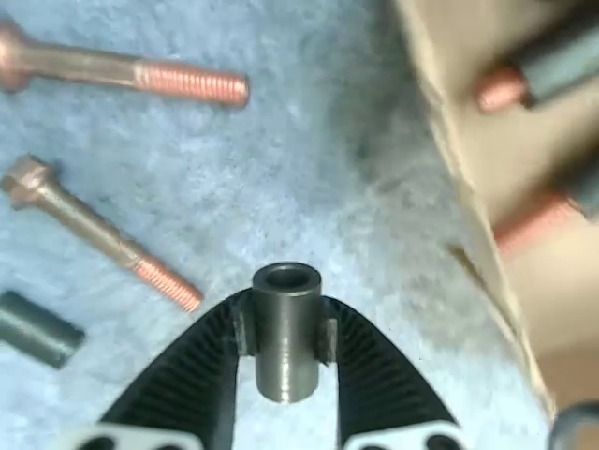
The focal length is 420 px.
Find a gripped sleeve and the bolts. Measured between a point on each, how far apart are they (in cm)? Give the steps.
Gripped sleeve: pixel (287, 328), depth ≈ 11.1 cm
Bolts: pixel (501, 91), depth ≈ 11.1 cm
Offset in the image plane ≈ 8.3 cm
Depth offset = 11.1 - 11.1 = 0.0 cm
Total distance = √(offset in the image plane² + depth offset²) = √(8.3² + 0.0²) = 8.3 cm
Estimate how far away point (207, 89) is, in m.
0.118
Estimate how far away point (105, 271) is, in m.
0.159
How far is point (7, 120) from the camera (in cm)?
13.2
